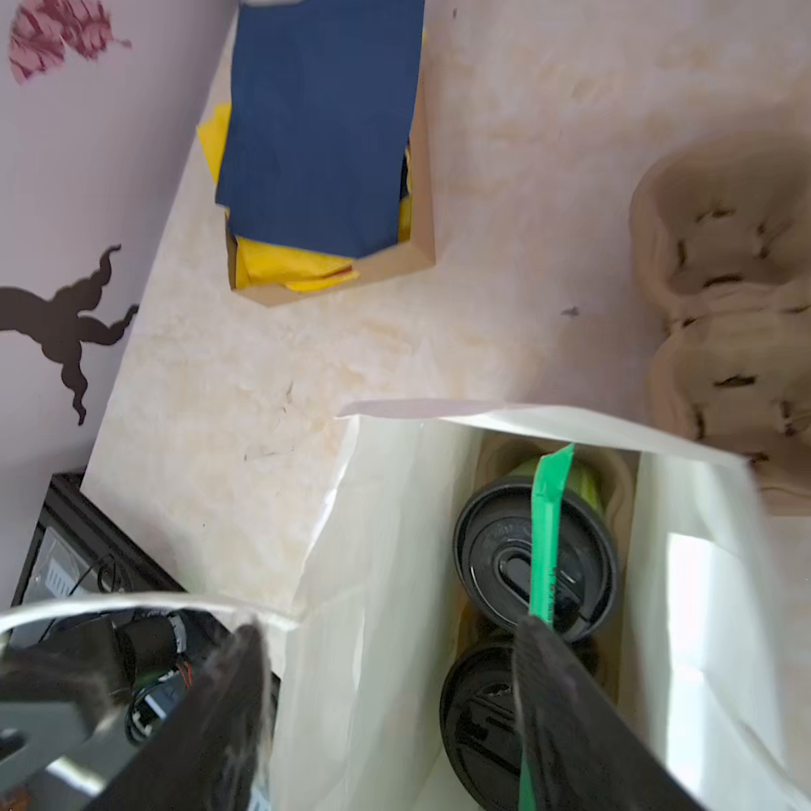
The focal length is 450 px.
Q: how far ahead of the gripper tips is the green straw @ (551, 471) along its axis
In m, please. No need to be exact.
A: I'd say 0.09 metres.
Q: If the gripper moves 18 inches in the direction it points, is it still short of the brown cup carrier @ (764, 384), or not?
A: No
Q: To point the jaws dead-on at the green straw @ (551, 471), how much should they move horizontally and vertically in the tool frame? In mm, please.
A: To line the gripper up with the green straw @ (551, 471) in its own frame, it should move 72 millimetres right and 30 millimetres down.
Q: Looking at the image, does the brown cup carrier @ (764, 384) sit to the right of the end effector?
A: Yes
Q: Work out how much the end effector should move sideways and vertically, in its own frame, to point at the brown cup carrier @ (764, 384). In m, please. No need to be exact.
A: The gripper should go 0.24 metres right and 0.04 metres down.
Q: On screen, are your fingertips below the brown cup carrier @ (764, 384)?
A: Yes.
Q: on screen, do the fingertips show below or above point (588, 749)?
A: In the picture, the fingertips are above point (588, 749).
